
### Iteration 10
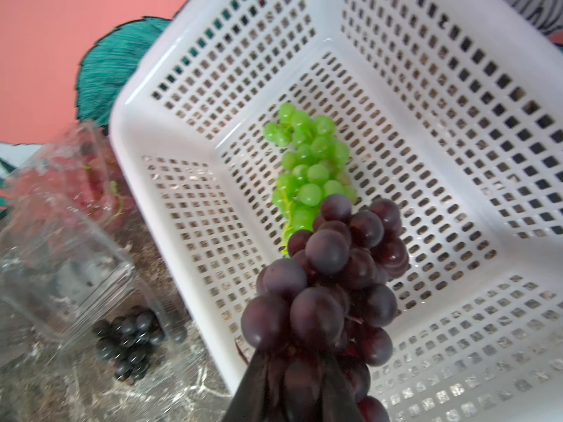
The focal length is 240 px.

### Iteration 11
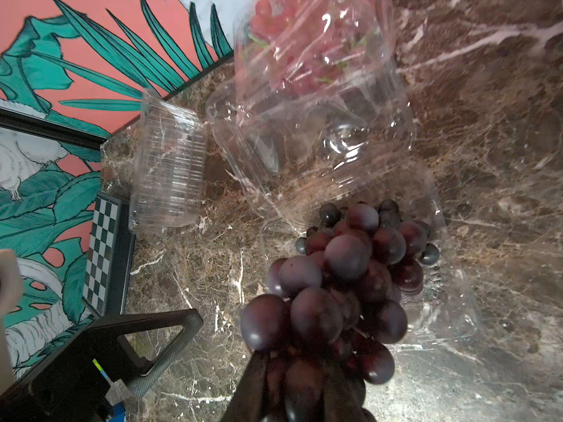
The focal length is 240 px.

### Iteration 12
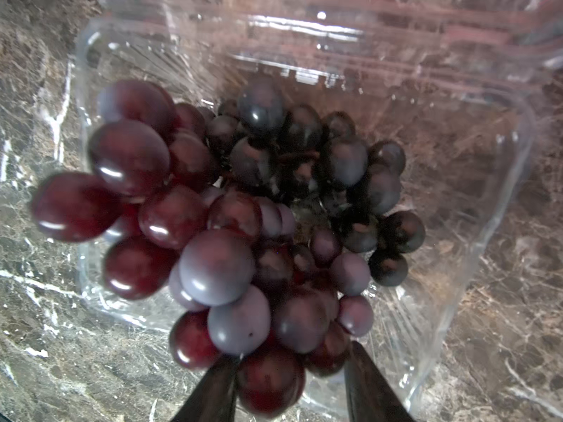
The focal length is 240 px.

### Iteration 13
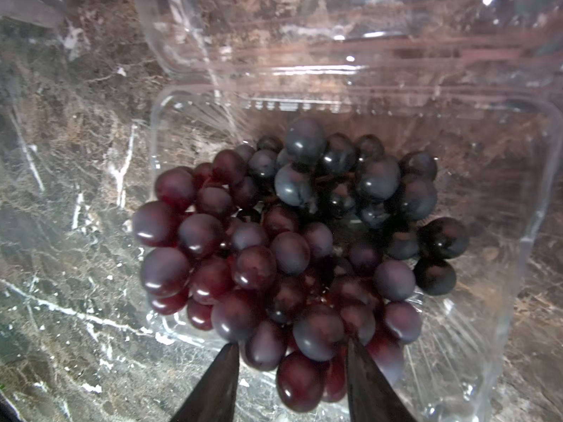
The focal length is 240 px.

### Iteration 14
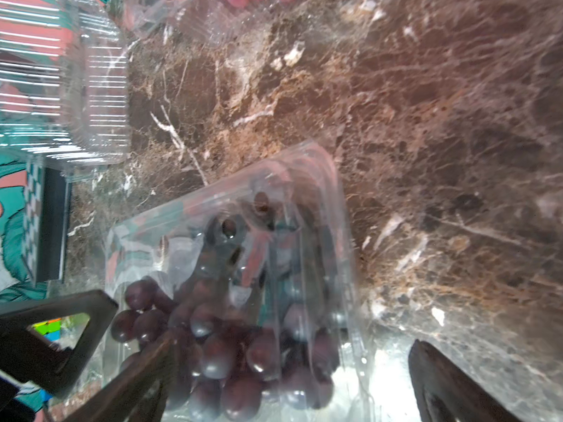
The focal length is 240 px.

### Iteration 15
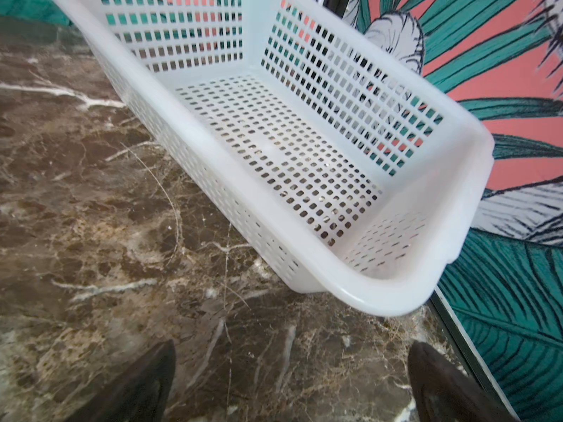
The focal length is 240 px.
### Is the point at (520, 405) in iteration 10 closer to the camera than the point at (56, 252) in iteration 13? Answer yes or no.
Yes

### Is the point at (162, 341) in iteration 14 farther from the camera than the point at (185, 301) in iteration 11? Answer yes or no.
No

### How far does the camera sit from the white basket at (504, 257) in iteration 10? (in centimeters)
20.0 centimetres

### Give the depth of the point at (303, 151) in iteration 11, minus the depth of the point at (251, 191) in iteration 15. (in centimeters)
18.7 centimetres

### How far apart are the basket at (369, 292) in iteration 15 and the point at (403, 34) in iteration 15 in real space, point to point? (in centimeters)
34.9 centimetres

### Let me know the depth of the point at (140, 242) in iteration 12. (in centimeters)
8.1 centimetres

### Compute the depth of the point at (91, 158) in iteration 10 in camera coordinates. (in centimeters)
30.5 centimetres

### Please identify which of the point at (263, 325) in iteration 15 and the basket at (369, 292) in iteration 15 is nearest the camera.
The basket at (369, 292) in iteration 15

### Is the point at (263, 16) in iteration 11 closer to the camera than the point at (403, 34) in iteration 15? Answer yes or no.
Yes

